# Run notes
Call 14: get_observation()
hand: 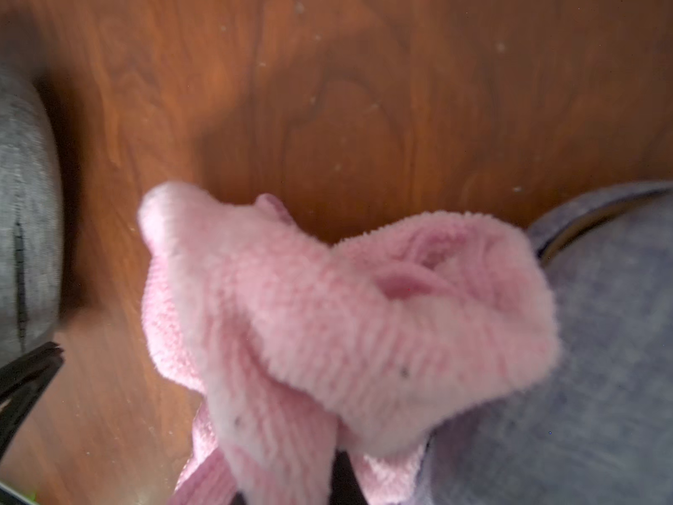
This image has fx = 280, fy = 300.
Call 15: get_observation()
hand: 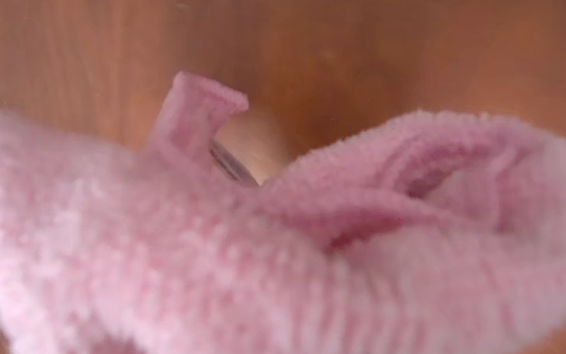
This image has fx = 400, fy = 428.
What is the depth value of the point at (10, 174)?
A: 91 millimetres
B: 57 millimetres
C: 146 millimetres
B
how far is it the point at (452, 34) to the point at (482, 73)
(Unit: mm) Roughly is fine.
16 millimetres
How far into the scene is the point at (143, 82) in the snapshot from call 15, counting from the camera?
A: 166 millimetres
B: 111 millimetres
A
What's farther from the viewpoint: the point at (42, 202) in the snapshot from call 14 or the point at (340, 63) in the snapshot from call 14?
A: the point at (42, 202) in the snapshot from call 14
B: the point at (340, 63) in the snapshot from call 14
A
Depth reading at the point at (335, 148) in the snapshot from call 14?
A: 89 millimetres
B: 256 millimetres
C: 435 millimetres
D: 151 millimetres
A
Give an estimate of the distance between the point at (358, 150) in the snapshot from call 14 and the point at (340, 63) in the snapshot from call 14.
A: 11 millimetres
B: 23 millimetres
B
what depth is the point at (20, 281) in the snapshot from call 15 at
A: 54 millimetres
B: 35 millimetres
A
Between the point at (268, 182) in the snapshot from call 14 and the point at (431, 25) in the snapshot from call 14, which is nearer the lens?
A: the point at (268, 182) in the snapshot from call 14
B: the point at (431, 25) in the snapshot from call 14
B
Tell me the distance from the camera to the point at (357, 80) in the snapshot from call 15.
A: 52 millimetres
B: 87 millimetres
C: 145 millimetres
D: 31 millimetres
C
